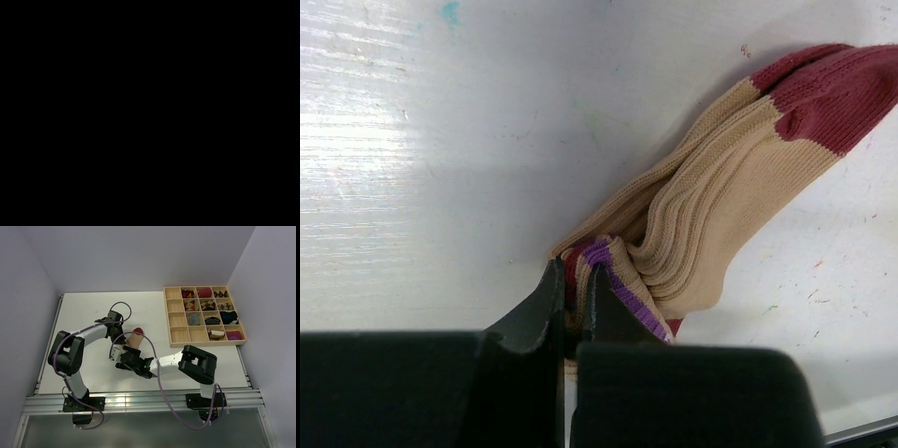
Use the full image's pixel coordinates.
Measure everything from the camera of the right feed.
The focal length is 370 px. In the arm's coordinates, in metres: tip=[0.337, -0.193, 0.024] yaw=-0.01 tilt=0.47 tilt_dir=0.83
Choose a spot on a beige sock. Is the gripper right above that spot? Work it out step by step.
Beige sock: at (721, 179)
Spot straight below the gripper: (575, 253)
Gap right in the picture ≈ 0.059 m
Gap up in the picture ≈ 0.034 m
Picture right, in the arm's axes = (cos(yaw), sin(yaw)) = (cos(-0.01), sin(-0.01)) = (1.000, -0.010)
Picture up, in the arm's axes = (-sin(yaw), cos(yaw)) = (0.010, 1.000)
Move = gap right × picture right + gap up × picture up = 0.059 × (1.000, -0.010) + 0.034 × (0.010, 1.000) = (0.059, 0.033) m
Goal = tip + move = (0.337, -0.193) + (0.059, 0.033) = (0.396, -0.160) m
Distance to move = √(0.059² + 0.033²) = 0.068 m
Lined up (within 0.02 m)? 0.068 ≥ 0.02, so no
